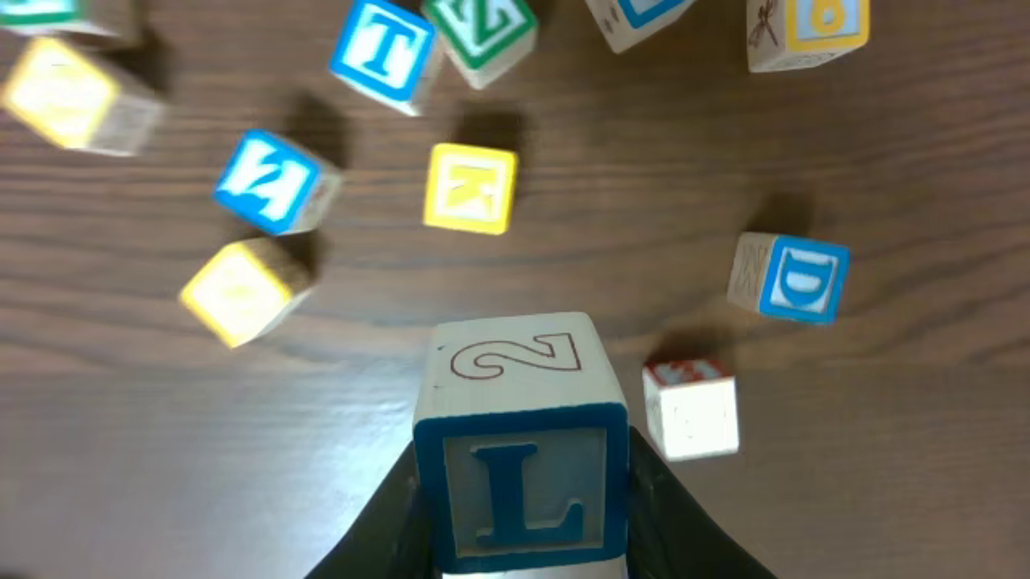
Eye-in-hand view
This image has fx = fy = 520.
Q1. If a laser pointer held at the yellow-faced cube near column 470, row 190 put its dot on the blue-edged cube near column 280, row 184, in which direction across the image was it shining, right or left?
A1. left

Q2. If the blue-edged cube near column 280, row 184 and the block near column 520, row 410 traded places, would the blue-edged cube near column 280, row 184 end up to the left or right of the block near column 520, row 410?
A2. right

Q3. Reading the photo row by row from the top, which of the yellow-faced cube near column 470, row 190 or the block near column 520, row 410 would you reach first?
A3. the yellow-faced cube

